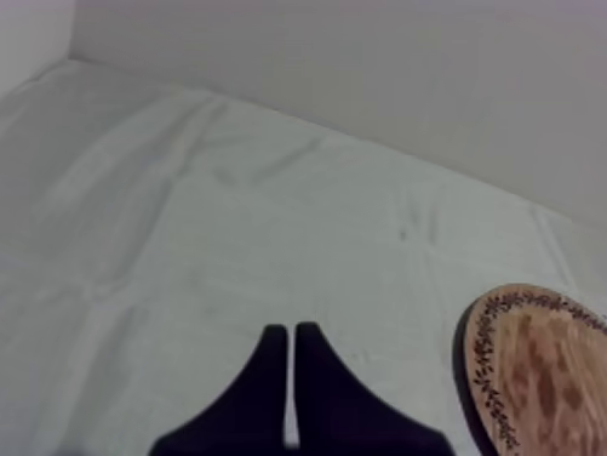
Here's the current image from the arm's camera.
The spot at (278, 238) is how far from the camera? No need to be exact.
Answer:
44 cm
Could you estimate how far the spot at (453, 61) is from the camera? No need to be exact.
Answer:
58 cm
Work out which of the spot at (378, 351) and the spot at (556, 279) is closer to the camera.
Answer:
the spot at (378, 351)
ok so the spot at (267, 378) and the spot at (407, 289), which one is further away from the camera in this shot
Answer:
the spot at (407, 289)
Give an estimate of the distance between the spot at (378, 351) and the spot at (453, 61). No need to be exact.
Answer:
42 cm
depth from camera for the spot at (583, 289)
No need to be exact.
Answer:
51 cm
